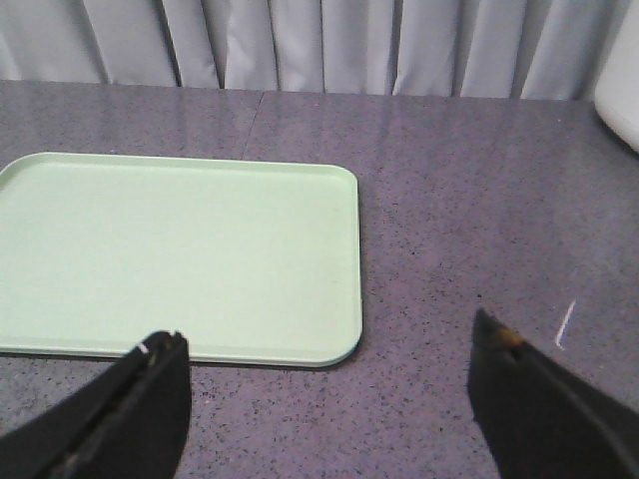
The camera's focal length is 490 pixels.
Along the approach vector, what's the offset from the TCP to the tray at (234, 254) in m? Just the number.
0.306
Compared with the jaws, is the tray on the left or the right?
left
